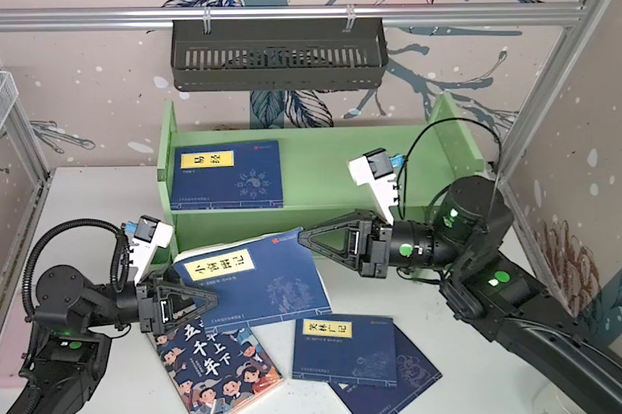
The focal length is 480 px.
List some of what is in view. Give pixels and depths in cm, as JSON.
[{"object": "dark blue bottom book", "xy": [373, 405], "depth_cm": 84.5}, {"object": "blue book under stack", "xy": [328, 347], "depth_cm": 90.3}, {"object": "dark hanging perforated basket", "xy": [233, 54], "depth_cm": 107.7}]
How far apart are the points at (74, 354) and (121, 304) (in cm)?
8.2
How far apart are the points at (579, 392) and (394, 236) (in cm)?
23.1
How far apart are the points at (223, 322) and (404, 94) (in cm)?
72.7
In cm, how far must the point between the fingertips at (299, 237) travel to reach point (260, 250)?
5.4
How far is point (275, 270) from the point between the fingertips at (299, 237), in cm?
5.5
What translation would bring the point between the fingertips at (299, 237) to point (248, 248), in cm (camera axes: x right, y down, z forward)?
-6.3, 1.6, 2.0
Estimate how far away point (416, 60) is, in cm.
104.4
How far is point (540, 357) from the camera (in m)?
0.489
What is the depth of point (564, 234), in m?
1.024
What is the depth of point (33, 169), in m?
1.222
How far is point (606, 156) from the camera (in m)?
0.912
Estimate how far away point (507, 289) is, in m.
0.530
